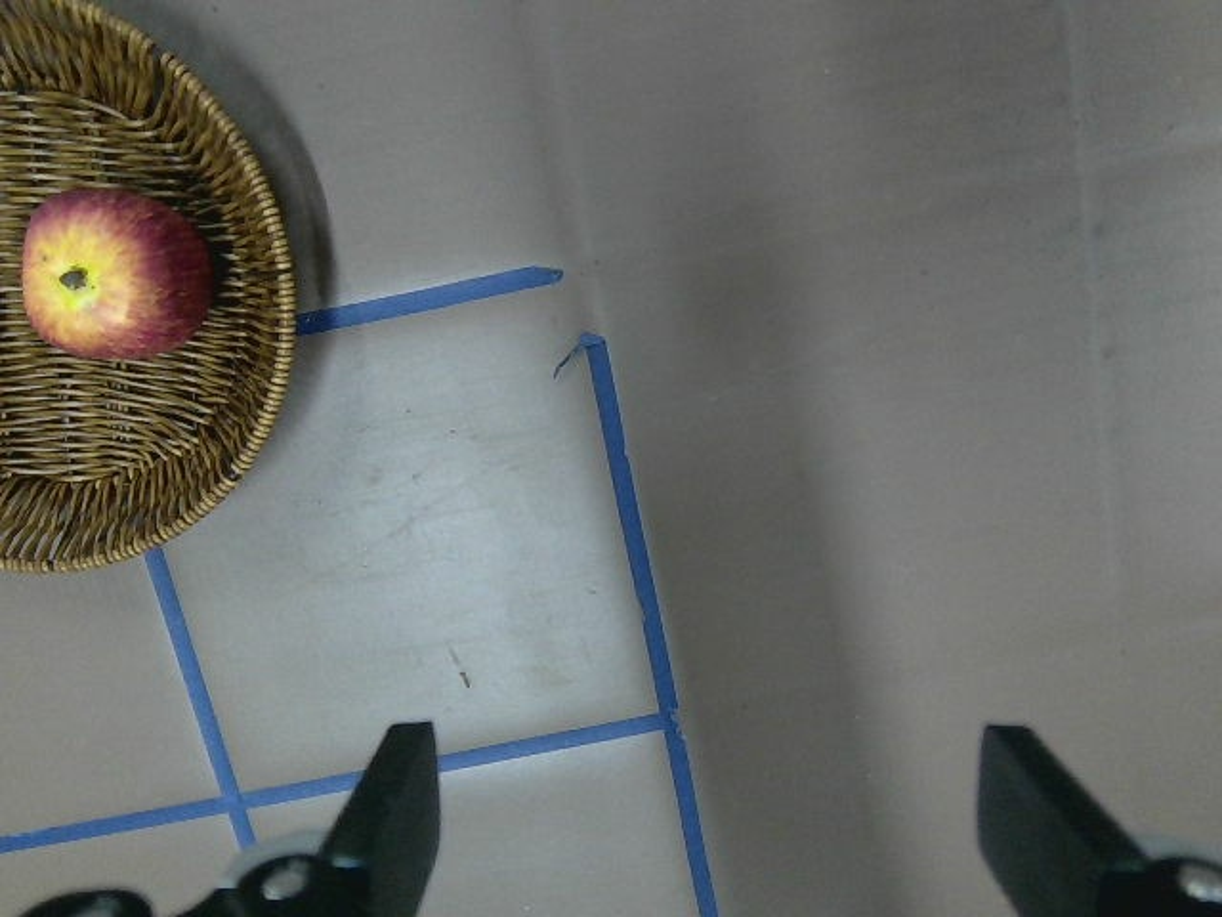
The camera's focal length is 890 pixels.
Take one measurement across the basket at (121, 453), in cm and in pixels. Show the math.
True size ≈ 21.2 cm
Opposite edges: (147, 39), (147, 549)
Apparent size = 549 - 39 = 510 px
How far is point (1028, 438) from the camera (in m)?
0.437
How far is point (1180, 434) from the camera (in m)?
0.440
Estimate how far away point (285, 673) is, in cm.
45.5
